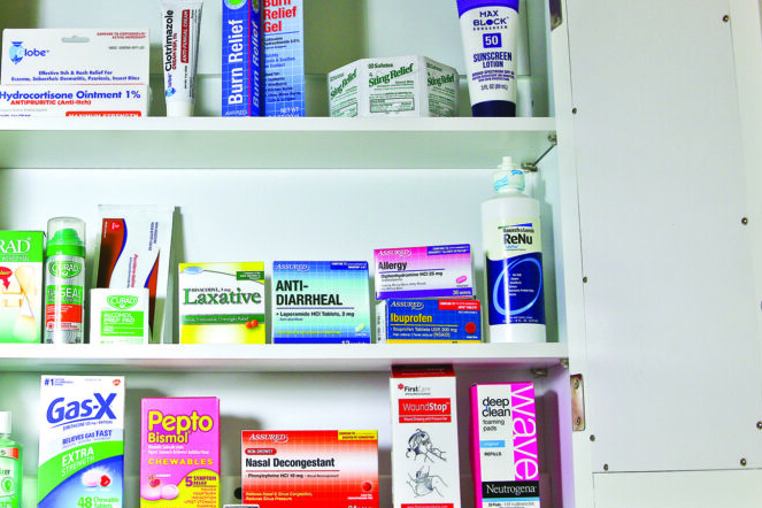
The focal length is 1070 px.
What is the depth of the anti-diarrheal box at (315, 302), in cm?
140.6
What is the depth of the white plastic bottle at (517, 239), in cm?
140.0
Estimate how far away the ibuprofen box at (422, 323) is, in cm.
139.6
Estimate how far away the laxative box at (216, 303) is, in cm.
141.1
